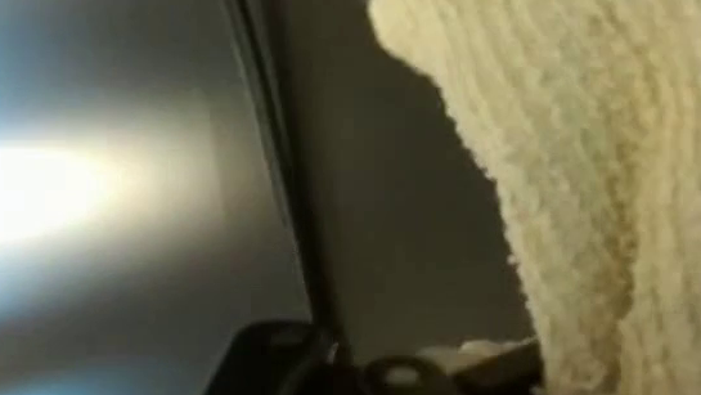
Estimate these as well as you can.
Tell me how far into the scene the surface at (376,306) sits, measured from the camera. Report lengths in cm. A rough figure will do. The estimated depth of the surface at (376,306) from the camera is 29 centimetres.
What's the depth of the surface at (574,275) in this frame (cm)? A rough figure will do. The surface at (574,275) is at a depth of 13 centimetres.
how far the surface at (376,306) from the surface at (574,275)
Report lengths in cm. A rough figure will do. Straight-line distance, the surface at (376,306) to the surface at (574,275): 17 centimetres.
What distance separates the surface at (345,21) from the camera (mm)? The camera is separated from the surface at (345,21) by 272 millimetres.
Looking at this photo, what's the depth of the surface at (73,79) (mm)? From where the picture was taken, the surface at (73,79) is about 512 millimetres away.
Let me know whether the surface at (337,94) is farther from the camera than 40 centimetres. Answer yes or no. No
